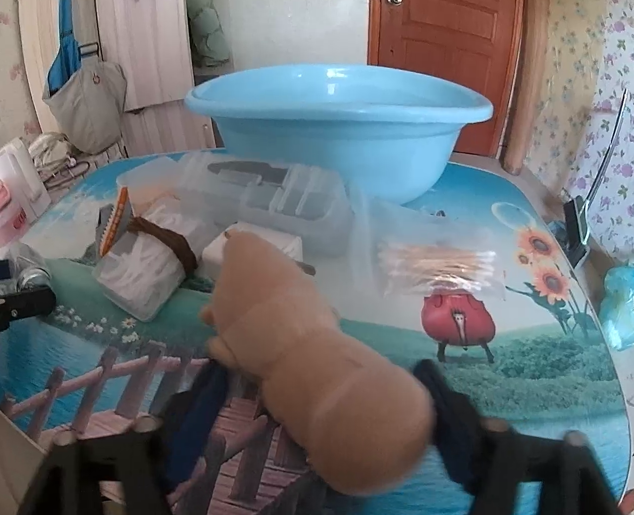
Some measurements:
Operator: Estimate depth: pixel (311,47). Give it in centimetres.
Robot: The camera is 126.7 cm from pixel (311,47).
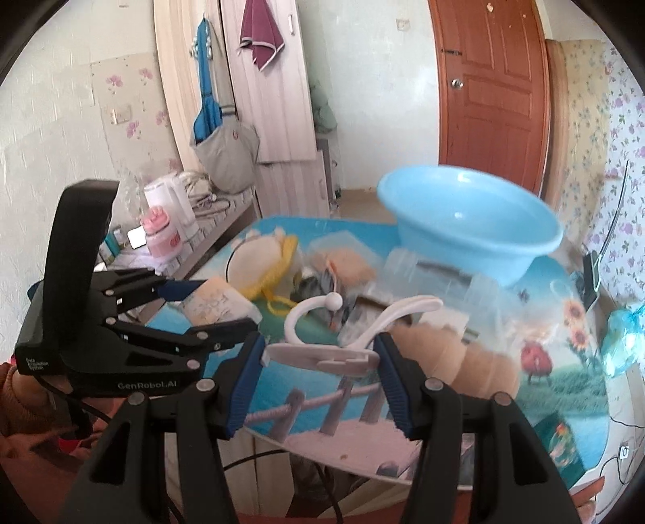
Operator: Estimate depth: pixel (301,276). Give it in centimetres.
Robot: The camera is 26.4 cm from pixel (301,276).
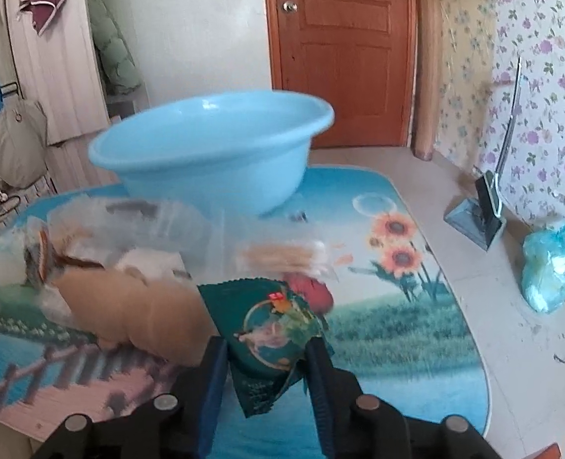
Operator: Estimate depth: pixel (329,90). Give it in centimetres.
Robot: The camera is 160.2 cm from pixel (329,90).
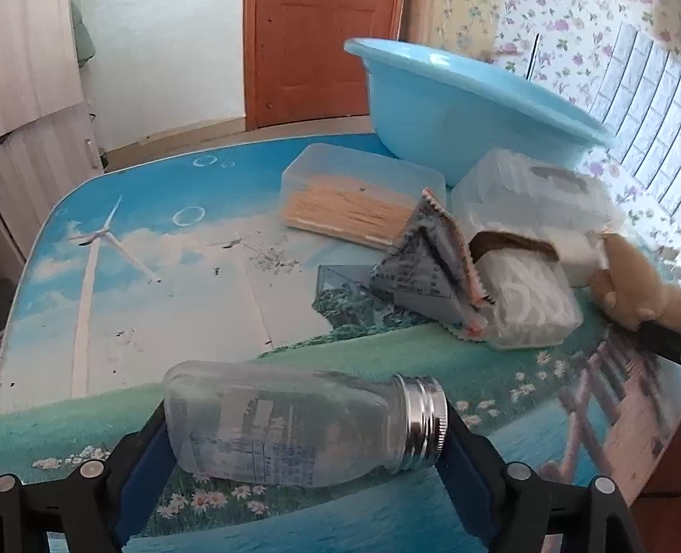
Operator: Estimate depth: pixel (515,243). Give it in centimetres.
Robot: The camera is 15.7 cm from pixel (515,243).
